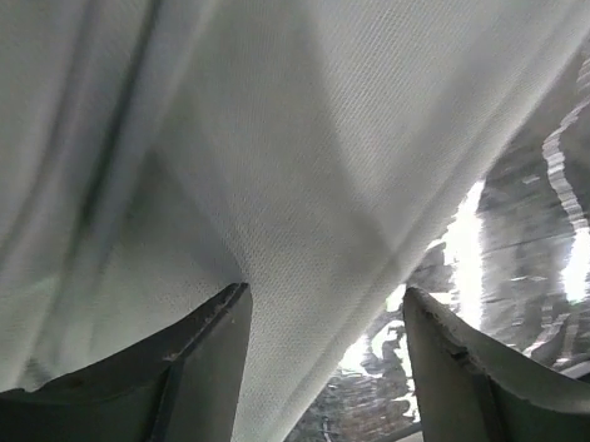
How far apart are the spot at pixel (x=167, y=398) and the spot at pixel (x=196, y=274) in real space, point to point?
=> About 71 millimetres apart.
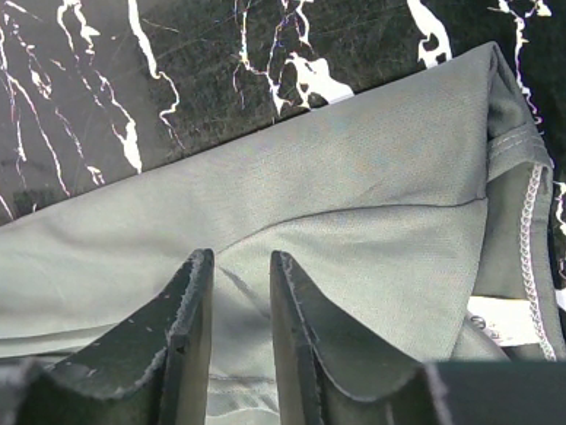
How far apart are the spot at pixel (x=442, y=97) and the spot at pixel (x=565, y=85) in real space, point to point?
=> About 44 millimetres apart.
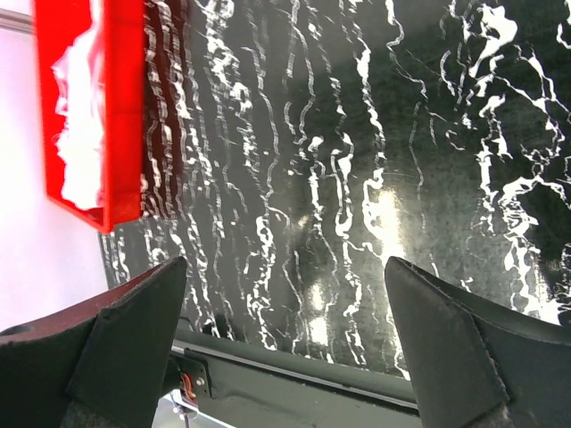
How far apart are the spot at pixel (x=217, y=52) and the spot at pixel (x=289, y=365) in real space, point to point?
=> About 469 millimetres apart.
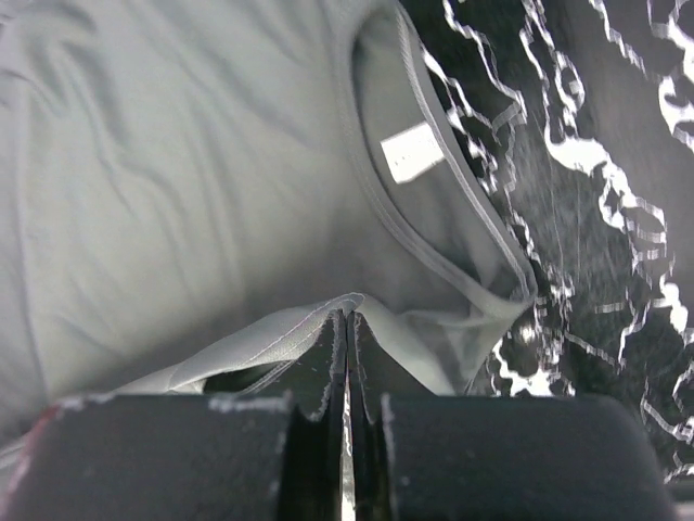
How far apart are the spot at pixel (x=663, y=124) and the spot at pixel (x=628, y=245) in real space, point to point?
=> About 66 millimetres apart.
